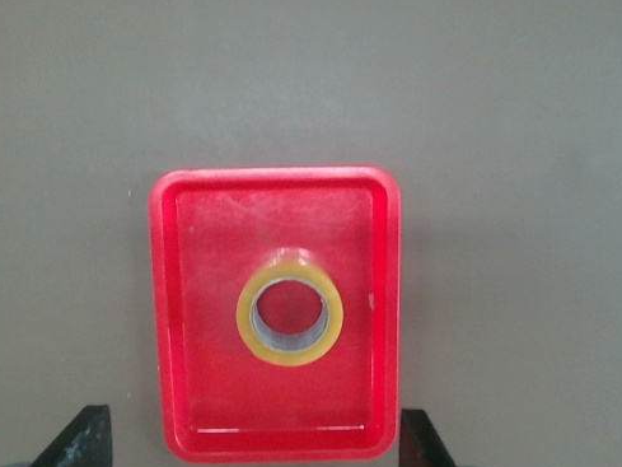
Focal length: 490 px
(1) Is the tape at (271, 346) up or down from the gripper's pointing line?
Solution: down
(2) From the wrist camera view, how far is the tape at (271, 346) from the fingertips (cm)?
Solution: 36.4
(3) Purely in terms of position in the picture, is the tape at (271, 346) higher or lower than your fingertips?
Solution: higher
